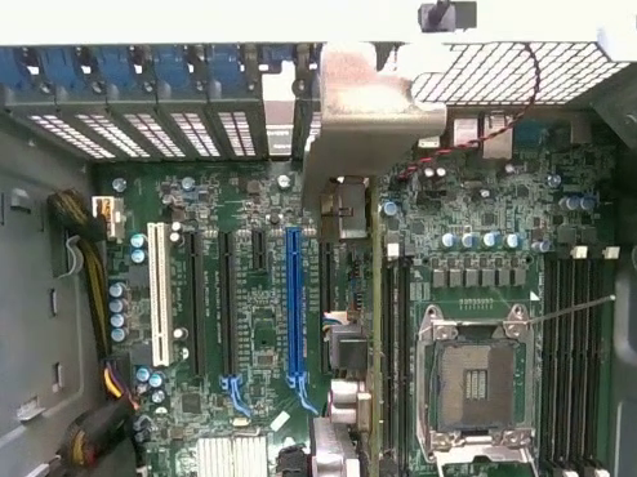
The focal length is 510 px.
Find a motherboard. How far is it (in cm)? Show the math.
Position in the image: (243, 310)
Edge pixels: (111, 311), (609, 330)
Span in pixels = sqrt((609 - 111)**2 + (330 - 311)**2) = 498 px
Real span ~ 31.7 cm
Depth = focal length * real span / span in pixels = 510 * 31.7 / 498 = 32.5 cm
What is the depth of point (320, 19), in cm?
16.2
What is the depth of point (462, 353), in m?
0.324
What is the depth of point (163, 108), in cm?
21.0
